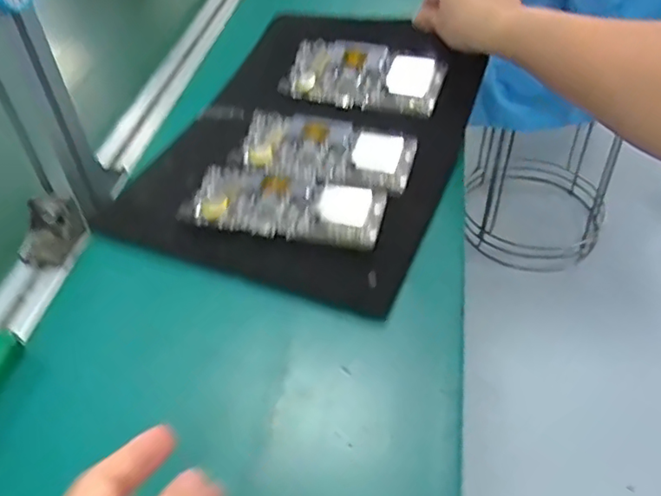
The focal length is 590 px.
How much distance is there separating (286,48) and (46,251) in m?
0.308

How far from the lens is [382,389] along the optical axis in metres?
0.374

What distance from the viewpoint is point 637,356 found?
4.860 feet

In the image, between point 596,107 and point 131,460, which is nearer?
point 131,460

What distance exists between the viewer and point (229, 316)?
405 millimetres

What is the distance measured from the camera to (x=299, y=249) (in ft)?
1.423

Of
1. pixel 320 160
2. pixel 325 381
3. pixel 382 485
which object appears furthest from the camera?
pixel 320 160

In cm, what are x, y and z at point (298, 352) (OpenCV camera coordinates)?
(-2.1, 6.9, 39.2)

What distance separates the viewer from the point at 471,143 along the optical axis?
53.99 inches

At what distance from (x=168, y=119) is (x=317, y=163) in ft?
0.526

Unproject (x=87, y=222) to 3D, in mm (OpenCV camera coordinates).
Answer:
(-192, -20, 465)

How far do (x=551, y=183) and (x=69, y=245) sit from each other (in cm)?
129.2

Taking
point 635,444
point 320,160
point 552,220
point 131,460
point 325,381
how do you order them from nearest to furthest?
point 131,460 → point 325,381 → point 320,160 → point 552,220 → point 635,444

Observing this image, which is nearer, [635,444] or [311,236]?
[311,236]

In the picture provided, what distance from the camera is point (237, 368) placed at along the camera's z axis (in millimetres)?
386

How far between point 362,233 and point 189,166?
17.2 cm

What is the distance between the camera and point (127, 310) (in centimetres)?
41.3

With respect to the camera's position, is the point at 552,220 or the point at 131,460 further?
the point at 552,220

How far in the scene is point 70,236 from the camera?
17.99 inches

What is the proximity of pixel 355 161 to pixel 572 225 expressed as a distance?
106.6 centimetres

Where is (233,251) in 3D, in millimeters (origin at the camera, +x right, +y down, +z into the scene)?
(-72, 2, 438)

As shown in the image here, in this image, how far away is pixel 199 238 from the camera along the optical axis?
44.4 centimetres

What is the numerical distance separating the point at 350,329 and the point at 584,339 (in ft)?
4.284
